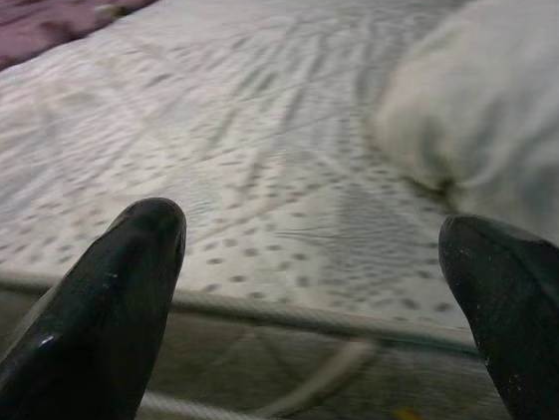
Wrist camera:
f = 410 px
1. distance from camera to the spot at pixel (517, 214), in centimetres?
~23.2 centimetres
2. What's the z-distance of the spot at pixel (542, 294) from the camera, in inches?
~2.5 inches
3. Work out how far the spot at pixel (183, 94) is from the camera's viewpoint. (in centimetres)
~52.6 centimetres
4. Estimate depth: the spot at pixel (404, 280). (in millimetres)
~244 millimetres
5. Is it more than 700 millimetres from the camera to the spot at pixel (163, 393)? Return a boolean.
False
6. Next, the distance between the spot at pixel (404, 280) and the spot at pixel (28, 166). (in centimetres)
~37.6 centimetres
